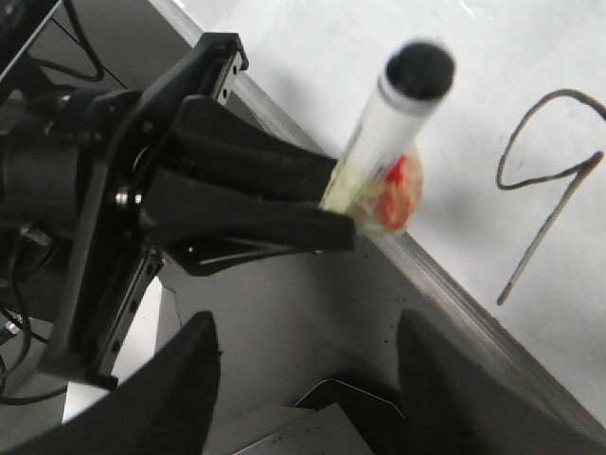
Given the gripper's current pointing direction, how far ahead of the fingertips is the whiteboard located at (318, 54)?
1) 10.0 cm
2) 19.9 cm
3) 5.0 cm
2

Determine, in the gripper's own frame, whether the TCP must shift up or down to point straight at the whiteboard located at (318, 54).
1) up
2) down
1

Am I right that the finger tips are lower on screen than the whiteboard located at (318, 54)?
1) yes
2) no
1

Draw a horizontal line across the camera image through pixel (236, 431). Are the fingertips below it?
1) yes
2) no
2

